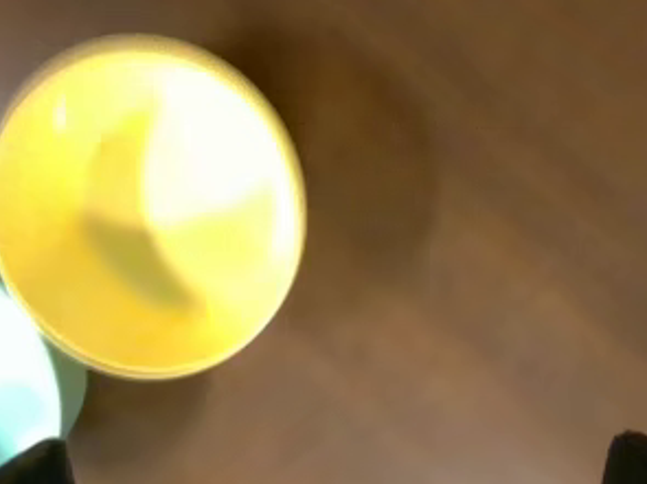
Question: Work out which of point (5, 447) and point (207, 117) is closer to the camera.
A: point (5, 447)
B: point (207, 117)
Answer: B: point (207, 117)

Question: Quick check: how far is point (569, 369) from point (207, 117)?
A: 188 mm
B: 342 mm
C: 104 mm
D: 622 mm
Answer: A: 188 mm

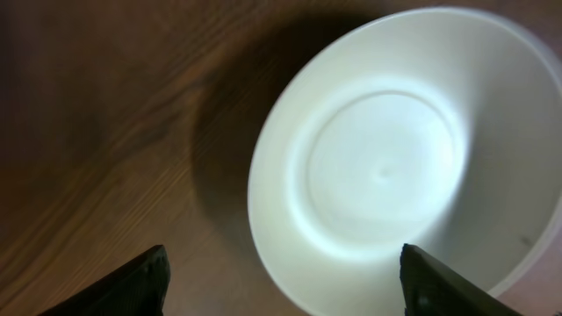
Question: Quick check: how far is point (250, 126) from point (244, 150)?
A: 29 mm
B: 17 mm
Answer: B: 17 mm

